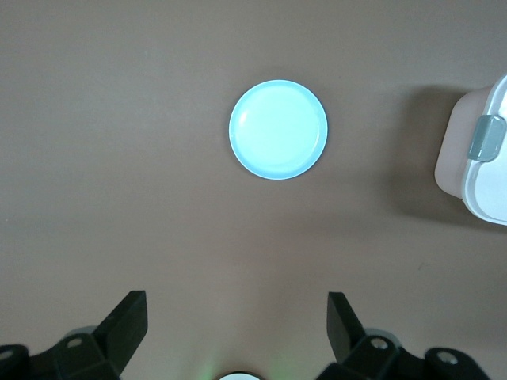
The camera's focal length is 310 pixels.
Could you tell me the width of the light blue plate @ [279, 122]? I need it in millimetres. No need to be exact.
184 mm
